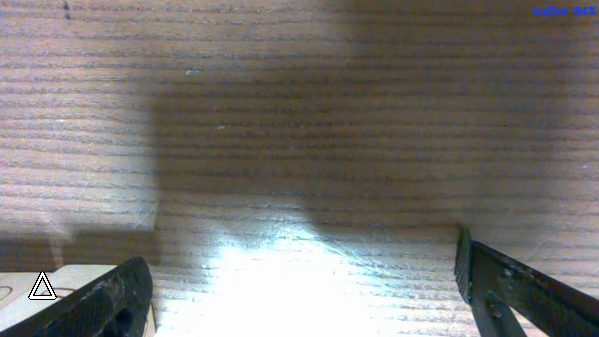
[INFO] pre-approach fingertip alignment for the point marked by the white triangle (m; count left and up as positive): (0.082, -0.004)
